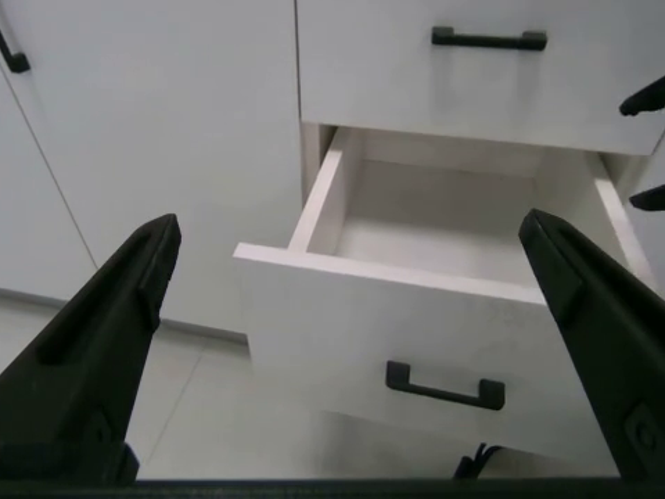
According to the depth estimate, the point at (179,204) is 64cm from the camera.
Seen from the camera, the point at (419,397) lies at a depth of 43cm.
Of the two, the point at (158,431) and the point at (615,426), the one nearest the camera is the point at (615,426).
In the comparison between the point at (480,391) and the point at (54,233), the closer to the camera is the point at (480,391).
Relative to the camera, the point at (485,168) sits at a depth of 73cm.
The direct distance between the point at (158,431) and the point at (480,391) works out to 60cm.
